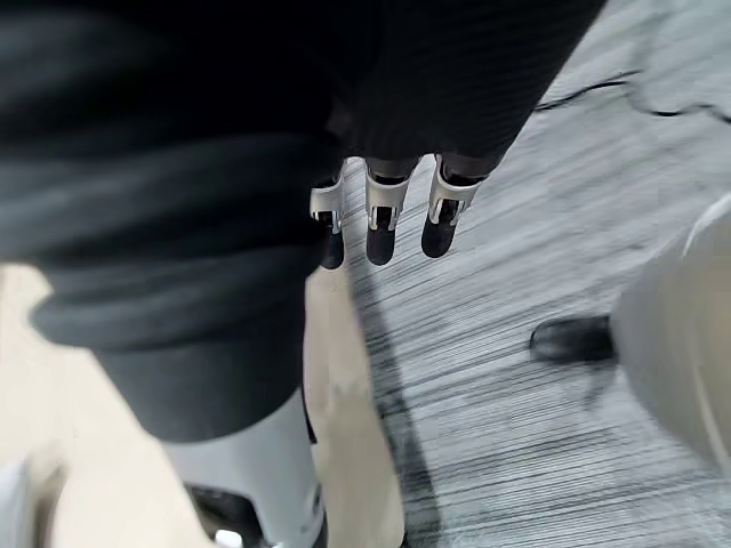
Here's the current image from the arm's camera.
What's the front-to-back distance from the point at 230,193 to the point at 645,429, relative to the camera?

0.411 meters farther.

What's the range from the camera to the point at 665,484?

I'd say 0.440 meters.

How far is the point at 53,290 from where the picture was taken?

It's roughly 0.047 meters from the lens.

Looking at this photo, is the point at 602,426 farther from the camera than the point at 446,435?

Nope.

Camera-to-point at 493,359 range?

Roughly 0.560 meters from the viewpoint.

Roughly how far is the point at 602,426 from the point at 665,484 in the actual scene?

~0.094 meters

